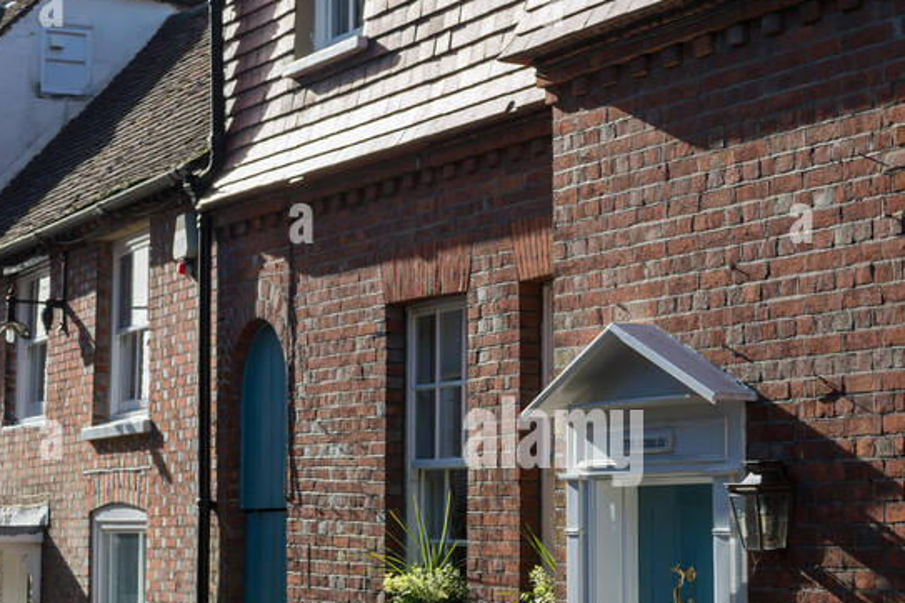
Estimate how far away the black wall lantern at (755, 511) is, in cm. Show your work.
Edge pixels: (759, 459), (759, 552)
Actual span ≈ 40.3 cm
Apparent span = 552 - 459 = 93 px
Focal length ≈ 1780 px
Distance = focal length · actual span / apparent span = 1780 · 40.3 / 93 = 771.3 cm
